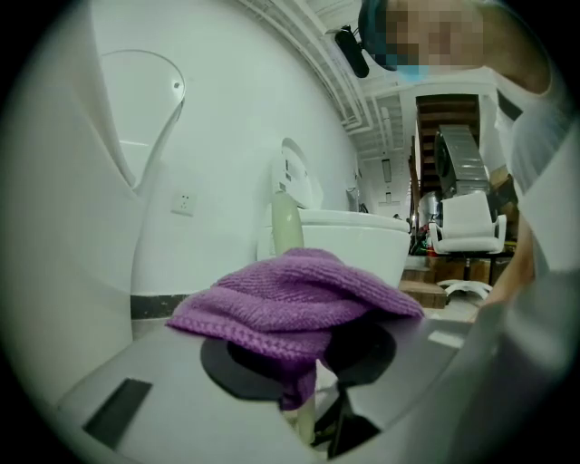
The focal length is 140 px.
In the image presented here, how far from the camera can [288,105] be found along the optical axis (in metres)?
0.918

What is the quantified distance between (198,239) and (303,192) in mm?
645

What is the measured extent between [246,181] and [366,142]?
301.2cm

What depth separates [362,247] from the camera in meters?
0.385

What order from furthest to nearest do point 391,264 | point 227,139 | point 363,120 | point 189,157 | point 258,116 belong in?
point 363,120 → point 258,116 → point 227,139 → point 189,157 → point 391,264

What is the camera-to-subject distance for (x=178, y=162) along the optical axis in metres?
0.421

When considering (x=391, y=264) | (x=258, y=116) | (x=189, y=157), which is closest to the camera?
(x=391, y=264)

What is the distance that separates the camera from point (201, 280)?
0.505m

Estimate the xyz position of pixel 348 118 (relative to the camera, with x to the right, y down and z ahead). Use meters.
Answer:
(1.010, -1.956, 1.877)

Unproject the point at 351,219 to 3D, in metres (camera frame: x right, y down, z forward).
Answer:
(0.190, -0.034, 0.405)

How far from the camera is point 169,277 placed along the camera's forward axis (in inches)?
16.11

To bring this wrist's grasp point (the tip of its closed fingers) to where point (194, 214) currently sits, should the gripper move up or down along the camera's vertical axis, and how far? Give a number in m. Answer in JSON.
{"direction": "up", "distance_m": 0.119}

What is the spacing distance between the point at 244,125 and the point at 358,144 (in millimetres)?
2894

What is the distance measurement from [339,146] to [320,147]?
2.375ft

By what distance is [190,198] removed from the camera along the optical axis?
1.553ft

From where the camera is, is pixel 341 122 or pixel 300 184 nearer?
pixel 300 184

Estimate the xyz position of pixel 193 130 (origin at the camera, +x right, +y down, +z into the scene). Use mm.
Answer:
(-424, -442, 444)

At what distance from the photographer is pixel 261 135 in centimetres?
73.2

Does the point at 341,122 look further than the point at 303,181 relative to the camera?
Yes

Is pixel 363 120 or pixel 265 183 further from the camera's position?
pixel 363 120

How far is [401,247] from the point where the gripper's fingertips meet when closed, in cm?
43.2

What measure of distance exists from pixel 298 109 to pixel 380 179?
148.62 inches

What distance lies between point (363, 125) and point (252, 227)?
8.877ft

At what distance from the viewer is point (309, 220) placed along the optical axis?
0.467 meters

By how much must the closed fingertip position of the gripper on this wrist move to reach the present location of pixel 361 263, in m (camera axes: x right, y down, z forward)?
(0.210, 0.047, 0.278)

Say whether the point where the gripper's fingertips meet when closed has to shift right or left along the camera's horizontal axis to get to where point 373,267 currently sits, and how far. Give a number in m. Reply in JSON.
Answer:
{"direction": "right", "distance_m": 0.250}

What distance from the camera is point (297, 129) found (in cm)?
100.8
